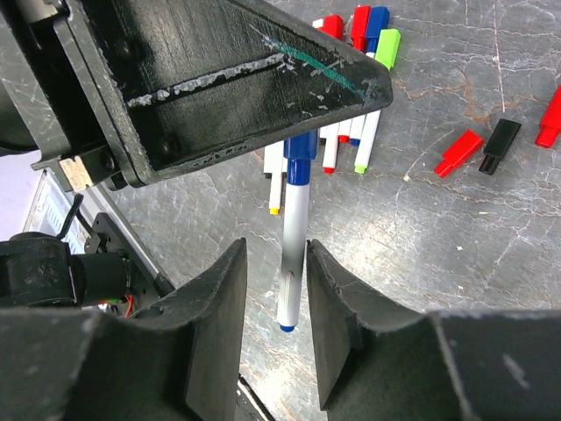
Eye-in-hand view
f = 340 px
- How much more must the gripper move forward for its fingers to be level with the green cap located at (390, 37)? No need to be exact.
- Around 17 cm to go.
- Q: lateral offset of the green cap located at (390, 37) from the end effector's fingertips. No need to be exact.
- For the green cap located at (390, 37): 8 cm to the right.
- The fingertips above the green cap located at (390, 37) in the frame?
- No.
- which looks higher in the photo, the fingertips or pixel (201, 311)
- The fingertips are higher in the photo.
